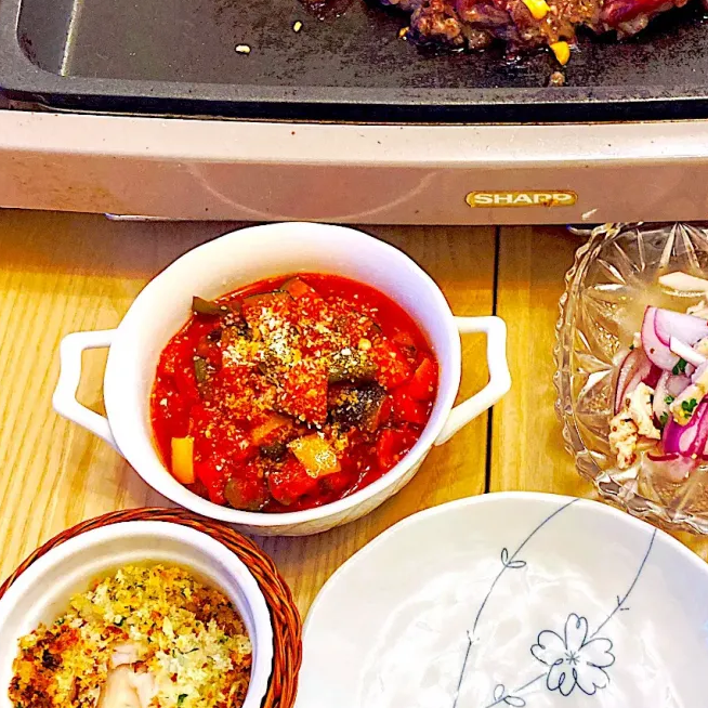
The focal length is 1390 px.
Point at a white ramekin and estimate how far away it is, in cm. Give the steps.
Location: (240, 272)
Endpoints: (57, 380), (502, 330)
Apparent size = √((502 - 57)² + (380 - 330)²) = 448 px
Actual size ≈ 15.0 cm
Distance = focal length · actual size / apparent size = 1390 · 15.0 / 448 = 46.5 cm
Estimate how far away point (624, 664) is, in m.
0.46
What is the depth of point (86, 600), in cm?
44.2
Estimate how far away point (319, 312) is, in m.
0.48
